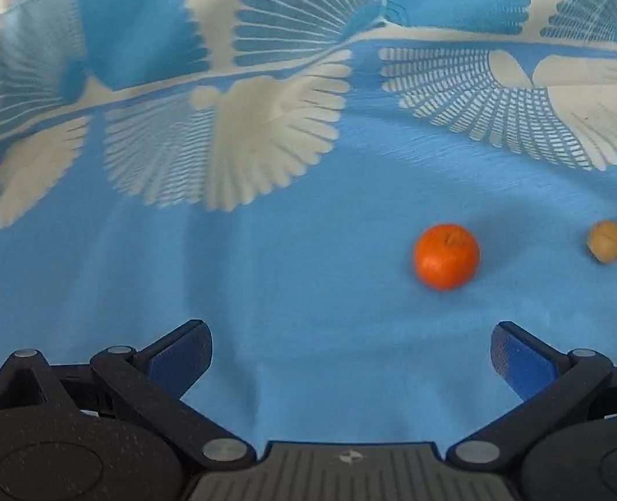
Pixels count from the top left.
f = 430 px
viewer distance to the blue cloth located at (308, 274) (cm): 26.8
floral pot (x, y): Not found
